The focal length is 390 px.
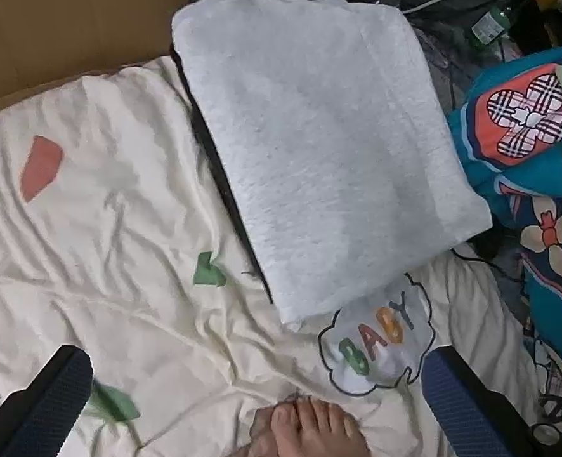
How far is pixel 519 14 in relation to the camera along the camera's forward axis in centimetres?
60.6

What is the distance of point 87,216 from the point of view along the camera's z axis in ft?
1.29

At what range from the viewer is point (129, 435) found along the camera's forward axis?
1.120ft

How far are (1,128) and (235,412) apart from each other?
0.44 m

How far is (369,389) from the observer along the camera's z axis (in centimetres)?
41.3

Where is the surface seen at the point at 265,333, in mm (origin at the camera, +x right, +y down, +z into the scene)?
(-16, 113, 409)

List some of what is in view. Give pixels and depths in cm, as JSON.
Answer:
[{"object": "cream sheet", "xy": [104, 218], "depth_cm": 39.7}, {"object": "folded light grey garment", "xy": [333, 155], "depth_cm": 38.2}, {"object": "blue patterned fabric", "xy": [529, 142], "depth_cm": 35.8}]

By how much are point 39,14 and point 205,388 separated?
0.45 metres

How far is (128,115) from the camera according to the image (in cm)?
42.7

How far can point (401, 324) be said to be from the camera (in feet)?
1.54

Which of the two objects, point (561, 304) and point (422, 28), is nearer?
point (561, 304)

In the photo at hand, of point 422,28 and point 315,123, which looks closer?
point 315,123

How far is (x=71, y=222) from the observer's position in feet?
1.27

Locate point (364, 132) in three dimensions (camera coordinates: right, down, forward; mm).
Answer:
(90, -103, 406)

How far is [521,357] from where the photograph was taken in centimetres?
49.4

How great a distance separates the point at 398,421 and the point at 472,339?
0.533ft

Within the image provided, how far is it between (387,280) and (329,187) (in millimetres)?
113
